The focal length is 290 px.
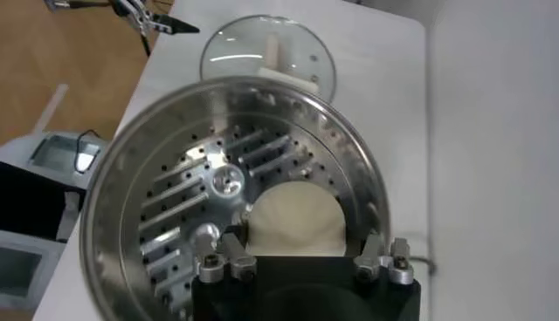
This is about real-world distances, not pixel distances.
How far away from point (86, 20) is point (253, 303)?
188.1cm

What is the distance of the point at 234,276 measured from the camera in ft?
0.48

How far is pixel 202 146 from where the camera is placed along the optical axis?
373 millimetres

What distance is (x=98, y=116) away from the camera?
4.340ft

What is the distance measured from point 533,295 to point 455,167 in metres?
0.23

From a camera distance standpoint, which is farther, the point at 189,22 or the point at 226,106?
the point at 189,22

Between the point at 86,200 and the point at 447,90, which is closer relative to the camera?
the point at 86,200

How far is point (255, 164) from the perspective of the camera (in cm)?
37.2

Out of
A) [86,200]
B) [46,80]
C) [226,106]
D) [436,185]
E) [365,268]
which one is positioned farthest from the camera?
[46,80]

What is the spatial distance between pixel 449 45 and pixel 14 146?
135.0cm

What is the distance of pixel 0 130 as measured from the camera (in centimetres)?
124.5

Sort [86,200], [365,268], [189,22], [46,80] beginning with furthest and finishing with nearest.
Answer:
[46,80] > [189,22] > [86,200] > [365,268]

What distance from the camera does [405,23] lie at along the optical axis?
2.311ft

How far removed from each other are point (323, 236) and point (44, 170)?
1.13m

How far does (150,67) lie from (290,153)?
0.38 metres

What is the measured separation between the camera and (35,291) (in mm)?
837

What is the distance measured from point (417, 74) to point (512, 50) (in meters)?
0.22

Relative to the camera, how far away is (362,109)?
0.60m

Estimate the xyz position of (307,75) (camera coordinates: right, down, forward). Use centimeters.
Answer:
(5.1, -18.3, 60.5)

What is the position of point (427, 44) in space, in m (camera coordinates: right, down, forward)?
(0.353, -0.285, 0.692)

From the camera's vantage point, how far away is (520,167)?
38.2 centimetres

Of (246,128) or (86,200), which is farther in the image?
(246,128)

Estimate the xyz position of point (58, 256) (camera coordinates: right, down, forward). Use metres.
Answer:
(-0.677, 0.284, 0.853)
